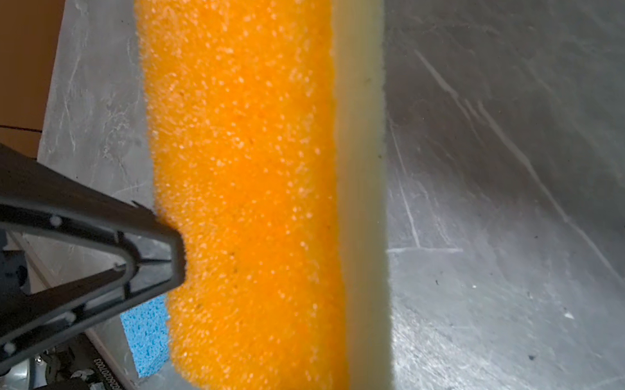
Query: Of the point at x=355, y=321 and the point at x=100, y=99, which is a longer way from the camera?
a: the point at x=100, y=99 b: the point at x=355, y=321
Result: a
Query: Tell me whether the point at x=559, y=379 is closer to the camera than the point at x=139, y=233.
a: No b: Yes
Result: a
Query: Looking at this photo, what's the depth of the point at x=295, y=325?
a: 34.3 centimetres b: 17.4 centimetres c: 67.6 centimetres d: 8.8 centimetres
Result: d
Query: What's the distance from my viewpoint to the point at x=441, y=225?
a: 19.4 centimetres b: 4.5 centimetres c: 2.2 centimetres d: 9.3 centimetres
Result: a
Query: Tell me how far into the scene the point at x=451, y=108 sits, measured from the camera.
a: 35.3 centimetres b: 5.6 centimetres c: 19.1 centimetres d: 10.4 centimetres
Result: c
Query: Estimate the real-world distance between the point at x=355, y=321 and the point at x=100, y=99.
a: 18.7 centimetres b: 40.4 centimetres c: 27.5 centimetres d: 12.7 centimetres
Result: b
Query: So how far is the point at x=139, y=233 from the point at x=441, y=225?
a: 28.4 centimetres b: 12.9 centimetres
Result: b
